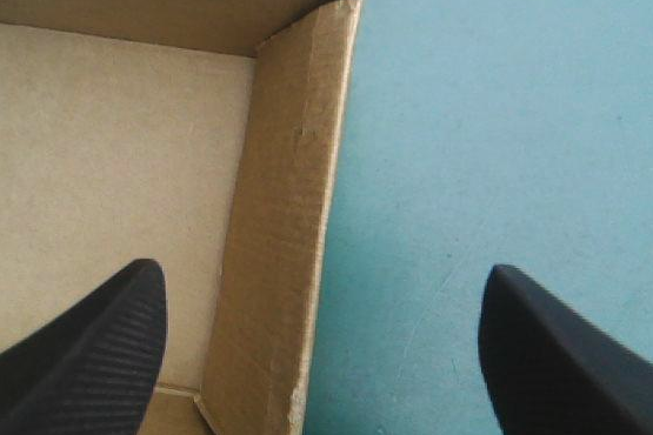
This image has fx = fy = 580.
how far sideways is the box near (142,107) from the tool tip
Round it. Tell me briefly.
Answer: Close to 9 centimetres left.
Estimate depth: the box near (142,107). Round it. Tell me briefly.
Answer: That's 31 centimetres.
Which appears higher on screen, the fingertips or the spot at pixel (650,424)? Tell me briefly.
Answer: In the photo, the fingertips appear higher than the spot at pixel (650,424).
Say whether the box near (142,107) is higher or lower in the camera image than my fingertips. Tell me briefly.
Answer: The box near (142,107) is higher in the camera image.
